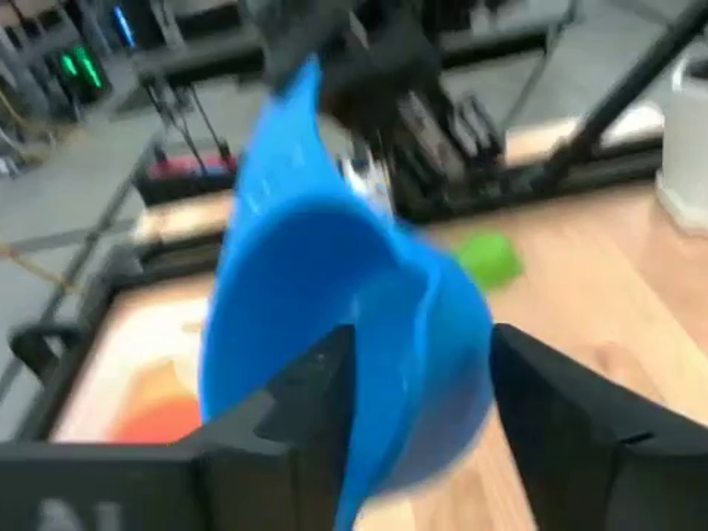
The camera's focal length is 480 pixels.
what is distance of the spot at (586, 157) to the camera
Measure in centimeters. It's about 49.5 cm away.
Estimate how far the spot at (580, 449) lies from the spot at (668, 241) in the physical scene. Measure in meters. roughly 0.460 m
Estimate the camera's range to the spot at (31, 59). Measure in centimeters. I'd estimate 394.6 cm.
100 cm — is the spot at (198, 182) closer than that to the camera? No.
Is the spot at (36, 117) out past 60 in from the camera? Yes.
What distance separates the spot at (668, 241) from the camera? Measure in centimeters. Its depth is about 43.5 cm.
